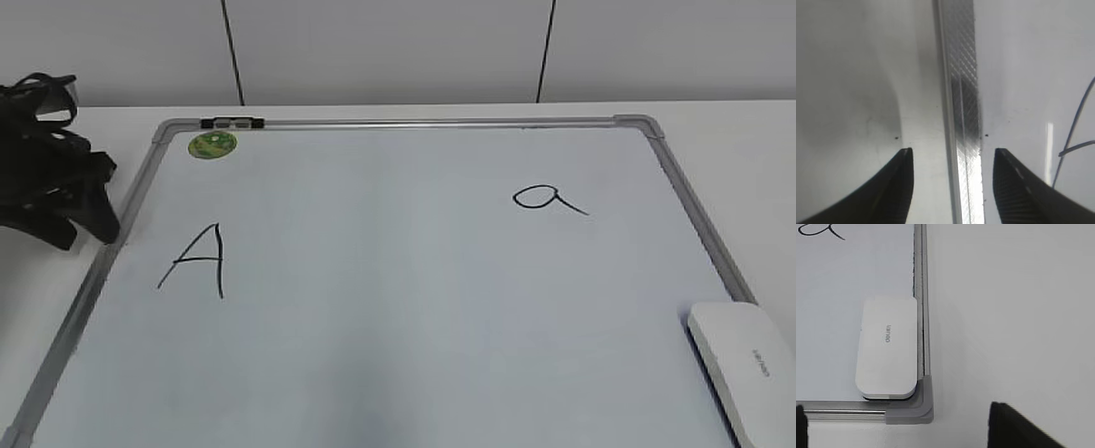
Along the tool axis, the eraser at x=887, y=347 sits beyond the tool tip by 23 cm.
